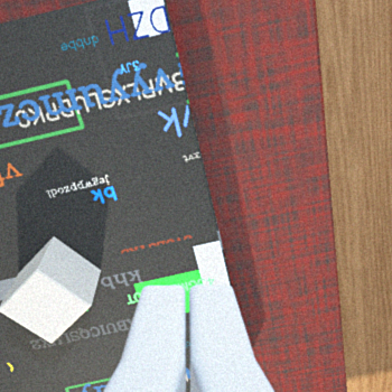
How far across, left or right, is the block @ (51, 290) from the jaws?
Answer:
left 0.066 m
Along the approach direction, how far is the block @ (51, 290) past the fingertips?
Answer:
0.093 m
